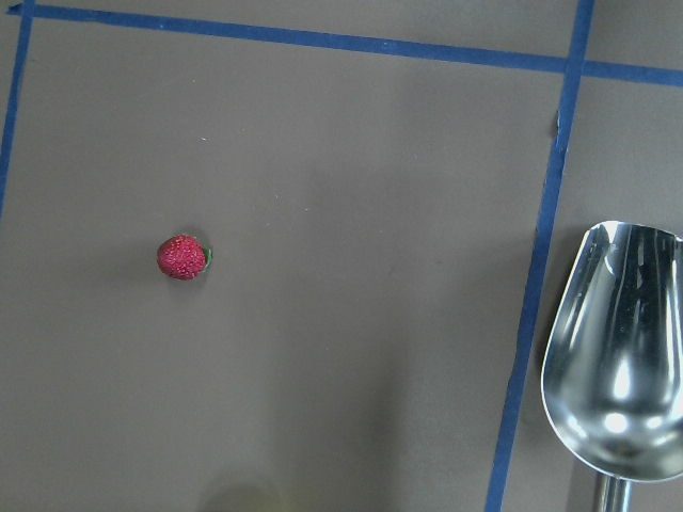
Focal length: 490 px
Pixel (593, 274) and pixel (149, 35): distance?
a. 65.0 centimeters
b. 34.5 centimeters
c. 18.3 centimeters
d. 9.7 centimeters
b
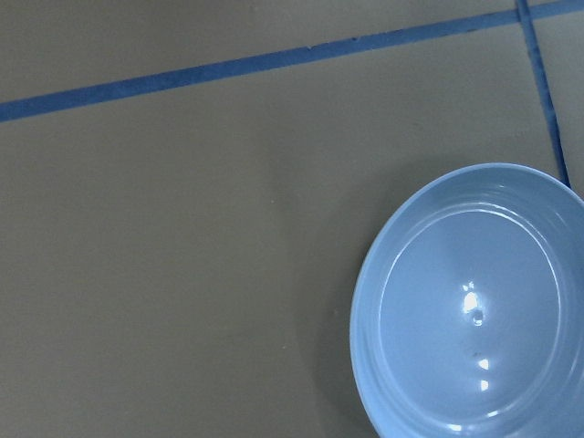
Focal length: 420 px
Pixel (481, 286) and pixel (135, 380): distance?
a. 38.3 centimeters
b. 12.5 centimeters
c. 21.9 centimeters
c
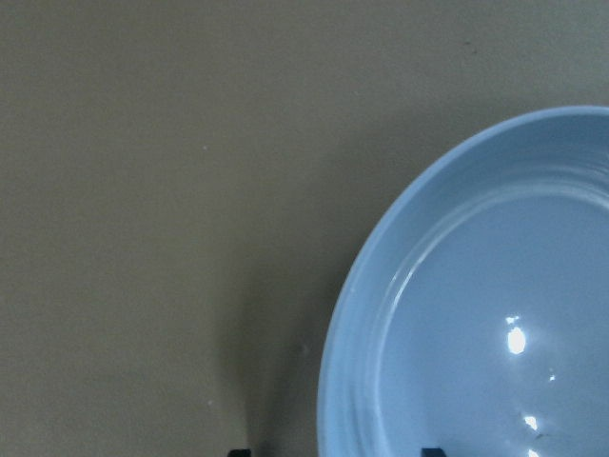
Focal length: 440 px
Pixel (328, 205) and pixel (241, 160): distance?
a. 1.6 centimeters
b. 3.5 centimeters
b
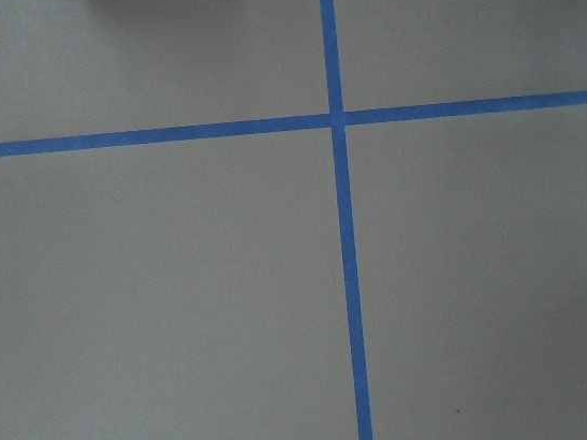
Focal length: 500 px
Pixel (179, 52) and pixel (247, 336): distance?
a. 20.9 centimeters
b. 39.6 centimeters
a
